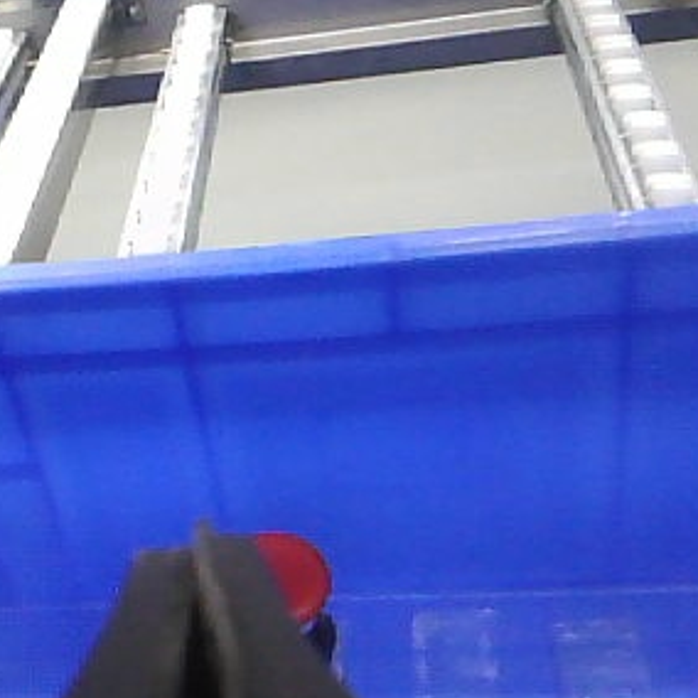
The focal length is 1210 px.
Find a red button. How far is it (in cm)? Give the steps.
Pixel: (296, 564)
Endpoints: (281, 532), (320, 611)
Apparent size = sqrt((320 - 281)^2 + (611 - 532)^2) = 88 px
Actual size ≈ 3.0 cm
Distance from the camera = focal length * actual size / apparent size = 1210 * 3.0 / 88 = 41.2 cm
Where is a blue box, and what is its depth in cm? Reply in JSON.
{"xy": [625, 478], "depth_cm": 41.5}
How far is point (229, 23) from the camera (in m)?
1.039
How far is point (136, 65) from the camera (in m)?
1.040
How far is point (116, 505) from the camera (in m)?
0.449
